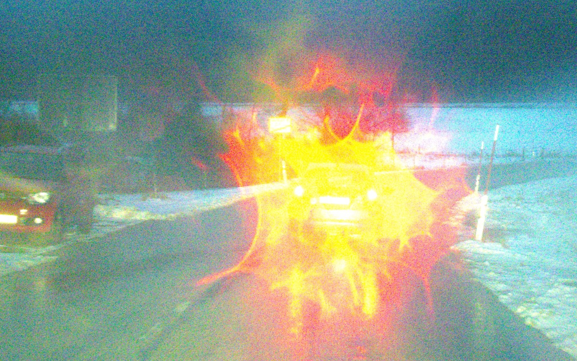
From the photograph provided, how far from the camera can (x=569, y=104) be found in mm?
23628

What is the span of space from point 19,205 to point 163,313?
812 centimetres

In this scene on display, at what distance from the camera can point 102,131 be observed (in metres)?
27.7

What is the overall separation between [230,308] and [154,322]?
126 cm

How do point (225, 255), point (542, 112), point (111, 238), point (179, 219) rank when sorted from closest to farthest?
point (225, 255), point (111, 238), point (542, 112), point (179, 219)

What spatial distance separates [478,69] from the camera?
2380 centimetres

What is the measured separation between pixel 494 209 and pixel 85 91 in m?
9.83

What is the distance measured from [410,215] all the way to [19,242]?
21.4 ft

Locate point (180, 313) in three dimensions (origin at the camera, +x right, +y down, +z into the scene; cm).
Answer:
(-107, 131, 1197)

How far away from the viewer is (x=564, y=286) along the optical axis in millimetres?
15634

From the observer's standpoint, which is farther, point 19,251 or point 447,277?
point 447,277

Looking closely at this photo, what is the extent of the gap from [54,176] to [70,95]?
8.35 metres

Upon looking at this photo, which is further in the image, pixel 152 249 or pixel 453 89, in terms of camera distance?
pixel 453 89

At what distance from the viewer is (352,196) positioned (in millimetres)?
20538

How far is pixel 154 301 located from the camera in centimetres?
1268

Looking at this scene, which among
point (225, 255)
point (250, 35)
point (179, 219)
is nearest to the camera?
point (225, 255)

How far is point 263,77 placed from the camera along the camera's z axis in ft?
160

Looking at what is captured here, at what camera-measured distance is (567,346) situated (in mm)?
10652

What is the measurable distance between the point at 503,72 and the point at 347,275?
5.89 m

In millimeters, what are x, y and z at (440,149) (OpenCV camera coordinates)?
(3027, -617, 24120)

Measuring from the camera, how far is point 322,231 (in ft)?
67.7

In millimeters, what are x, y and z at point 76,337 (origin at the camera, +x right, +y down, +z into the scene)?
(-1752, 1283, 9990)

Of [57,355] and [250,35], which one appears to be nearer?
[57,355]
